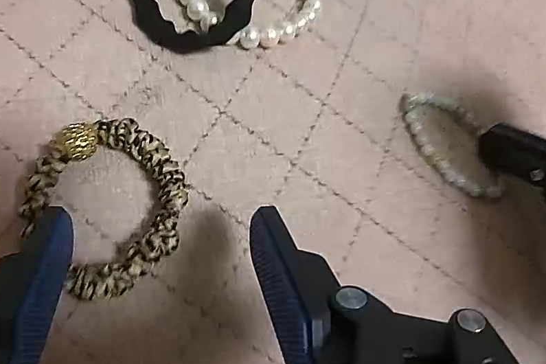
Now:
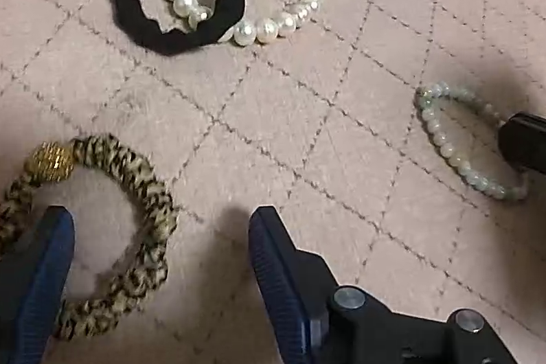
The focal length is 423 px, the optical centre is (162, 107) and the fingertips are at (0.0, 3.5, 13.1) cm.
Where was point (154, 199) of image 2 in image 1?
[169, 176]
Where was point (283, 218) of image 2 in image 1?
[282, 211]
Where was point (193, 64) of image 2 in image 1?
[203, 63]
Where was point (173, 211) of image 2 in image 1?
[185, 187]
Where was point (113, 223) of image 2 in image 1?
[131, 198]
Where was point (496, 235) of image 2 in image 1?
[472, 228]
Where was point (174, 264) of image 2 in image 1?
[184, 235]
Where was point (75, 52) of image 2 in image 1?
[98, 46]
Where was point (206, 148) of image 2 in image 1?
[213, 136]
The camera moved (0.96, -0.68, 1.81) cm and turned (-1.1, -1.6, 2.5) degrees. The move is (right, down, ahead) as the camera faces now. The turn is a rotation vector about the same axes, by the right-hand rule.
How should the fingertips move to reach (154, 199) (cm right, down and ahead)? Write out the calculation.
In image 1: (169, 176)
Lens distortion: small
With the camera's turn undone = (169, 176) rotated by (1.1, 1.6, -2.5) degrees = (184, 167)
Disparity in y = 167 - 199 = -32 px
Pixels from centre = 167 - 107 = 60 px
Depth = (focal length × move down - pixels from centre × move ahead) / disparity = (423 × (-0.68) - 60 × 1.81) / (-32) = (-287.64 - 108.6) / (-32) = -396.24 / (-32) = 12.4 cm
Right of the camera = (x - centre x) × depth / focal length = (154 - 162) × 12.4 / 423 = -0.2 cm
Down from the camera = (y - centre y) × depth / focal length = (199 - 107) × 12.4 / 423 = 2.7 cm
Offset = (right, down, depth) - fingertips = (-0.2, 2.7, 12.4) - (0.0, 3.5, 13.1) = (-0.2, -0.8, -0.7) cm
Would the fingertips close on that exact spot? yes
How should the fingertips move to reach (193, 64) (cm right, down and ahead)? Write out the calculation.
In image 1: (203, 63)
Lens distortion: small
With the camera's turn undone = (203, 63) rotated by (1.1, 1.6, -2.5) degrees = (213, 53)
Disparity in x = 213 - 193 = 20 px
Pixels from centre = 213 - 162 = 51 px
Depth = (focal length × move right - pixels from centre × move ahead) / disparity = (423 × 0.96 - 51 × 1.81) / 20 = (406.08 - 92.31) / 20 = 313.77 / 20 = 15.7 cm
Right of the camera = (x - centre x) × depth / focal length = (193 - 162) × 15.7 / 423 = 1.2 cm
Down from the camera = (y - centre y) × depth / focal length = (64 - 107) × 15.7 / 423 = -1.6 cm
Offset = (right, down, depth) - fingertips = (1.2, -1.6, 15.7) - (0.0, 3.5, 13.1) = (1.2, -5.1, 2.6) cm
Would the fingertips close on that exact spot? no
